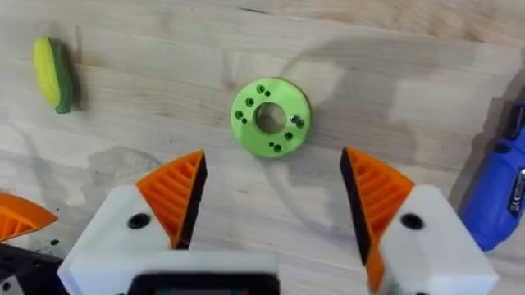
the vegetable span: 91 mm
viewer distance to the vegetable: 352 mm
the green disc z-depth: 350 mm
